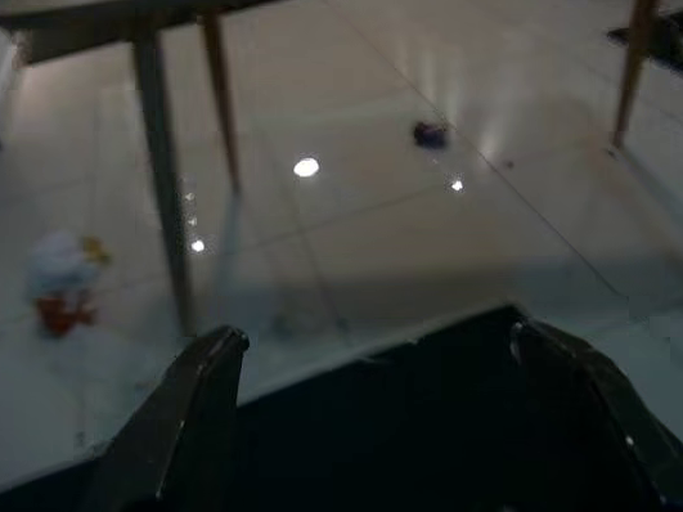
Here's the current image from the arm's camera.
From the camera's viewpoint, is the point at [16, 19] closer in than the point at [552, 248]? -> yes
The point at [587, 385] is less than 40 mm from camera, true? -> no
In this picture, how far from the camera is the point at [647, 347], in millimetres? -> 940
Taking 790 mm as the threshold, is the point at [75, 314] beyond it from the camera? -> yes
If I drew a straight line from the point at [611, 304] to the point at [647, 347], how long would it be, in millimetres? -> 108
